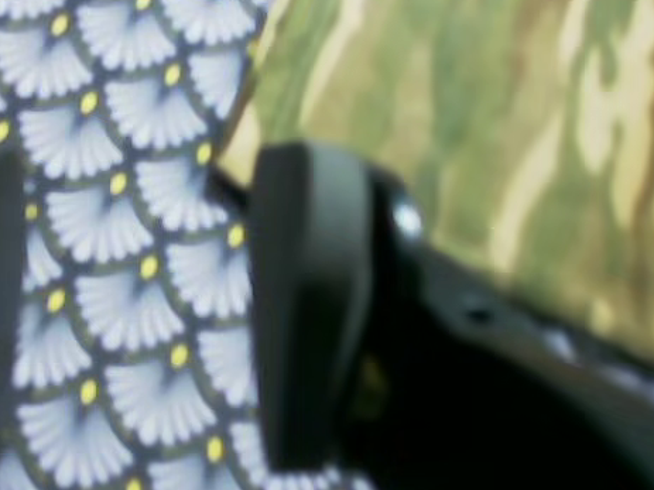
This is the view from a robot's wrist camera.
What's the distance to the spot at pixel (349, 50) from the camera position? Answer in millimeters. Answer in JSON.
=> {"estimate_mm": 258}
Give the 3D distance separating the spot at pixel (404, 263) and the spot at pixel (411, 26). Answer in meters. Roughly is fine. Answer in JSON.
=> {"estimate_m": 0.19}
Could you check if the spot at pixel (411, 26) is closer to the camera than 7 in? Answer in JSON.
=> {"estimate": false}
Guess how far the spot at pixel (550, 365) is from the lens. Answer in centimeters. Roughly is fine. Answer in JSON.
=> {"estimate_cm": 8}
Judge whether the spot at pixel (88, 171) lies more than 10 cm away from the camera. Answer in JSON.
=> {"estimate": true}
